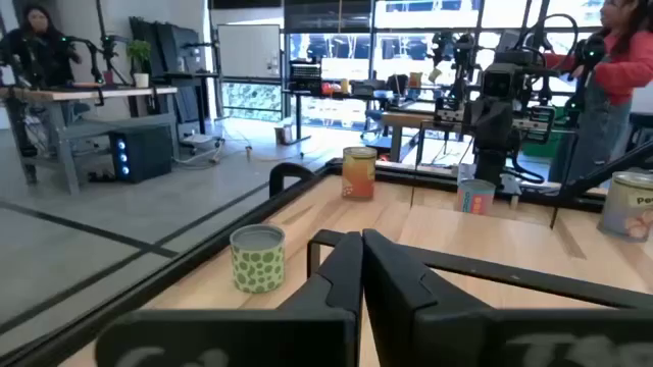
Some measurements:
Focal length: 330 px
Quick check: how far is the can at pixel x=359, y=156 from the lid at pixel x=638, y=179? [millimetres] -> ~455 millimetres
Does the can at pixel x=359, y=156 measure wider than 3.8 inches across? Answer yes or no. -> No.
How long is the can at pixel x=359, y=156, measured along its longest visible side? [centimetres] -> I make the can at pixel x=359, y=156 about 10 centimetres.
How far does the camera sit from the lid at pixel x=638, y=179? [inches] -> Looks like 21 inches.
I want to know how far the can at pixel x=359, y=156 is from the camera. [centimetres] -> The camera is 64 centimetres from the can at pixel x=359, y=156.
